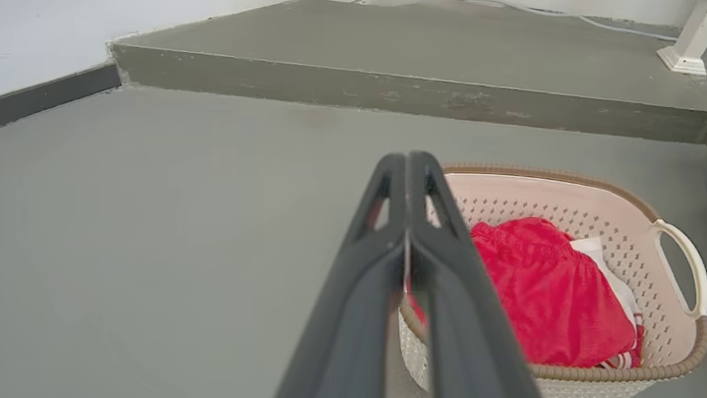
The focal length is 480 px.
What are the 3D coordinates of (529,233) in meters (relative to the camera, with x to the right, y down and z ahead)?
(0.202, 0.039, 0.544)

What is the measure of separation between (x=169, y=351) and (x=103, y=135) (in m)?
0.375

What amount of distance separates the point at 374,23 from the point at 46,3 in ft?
1.691

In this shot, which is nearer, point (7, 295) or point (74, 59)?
point (7, 295)

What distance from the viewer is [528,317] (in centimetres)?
48.3

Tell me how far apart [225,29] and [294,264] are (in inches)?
17.80

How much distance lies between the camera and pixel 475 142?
0.766 m

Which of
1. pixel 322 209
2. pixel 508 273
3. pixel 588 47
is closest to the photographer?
pixel 508 273

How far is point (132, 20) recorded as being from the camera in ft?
2.455

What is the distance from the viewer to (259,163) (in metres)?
0.713

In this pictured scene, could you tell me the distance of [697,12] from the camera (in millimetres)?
771

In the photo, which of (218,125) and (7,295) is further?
(218,125)

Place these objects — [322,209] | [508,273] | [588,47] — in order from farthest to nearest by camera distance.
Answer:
[588,47]
[322,209]
[508,273]

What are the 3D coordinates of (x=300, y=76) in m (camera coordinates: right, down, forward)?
(-0.086, -0.201, 0.769)

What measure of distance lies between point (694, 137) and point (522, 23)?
38.1 centimetres

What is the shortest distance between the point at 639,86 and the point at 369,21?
501 mm

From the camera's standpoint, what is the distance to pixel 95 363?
51.6 centimetres

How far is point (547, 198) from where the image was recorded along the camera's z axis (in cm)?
54.7

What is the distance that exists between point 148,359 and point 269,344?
121mm

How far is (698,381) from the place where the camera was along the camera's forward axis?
51.6cm

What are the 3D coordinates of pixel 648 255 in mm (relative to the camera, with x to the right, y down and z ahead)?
(314, 62, 493)

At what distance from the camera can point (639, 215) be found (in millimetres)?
505

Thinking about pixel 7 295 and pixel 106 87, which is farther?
pixel 106 87
